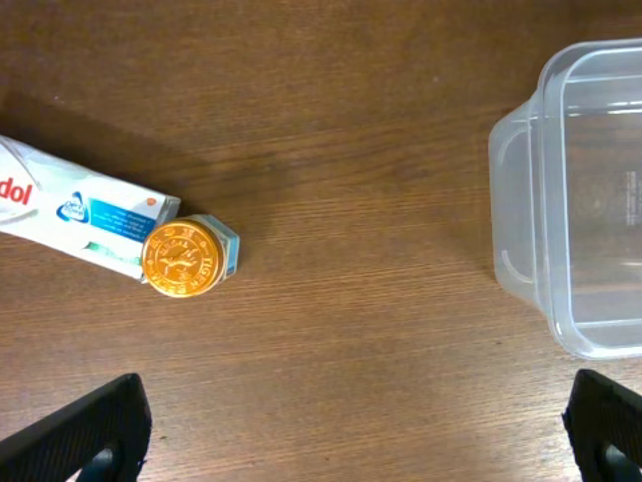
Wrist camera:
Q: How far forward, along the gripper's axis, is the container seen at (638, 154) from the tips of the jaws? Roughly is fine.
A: around 21 centimetres
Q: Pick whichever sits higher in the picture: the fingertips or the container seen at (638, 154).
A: the container seen at (638, 154)
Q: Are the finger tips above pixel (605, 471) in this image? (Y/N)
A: Y
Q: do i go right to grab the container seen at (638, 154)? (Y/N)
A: Y
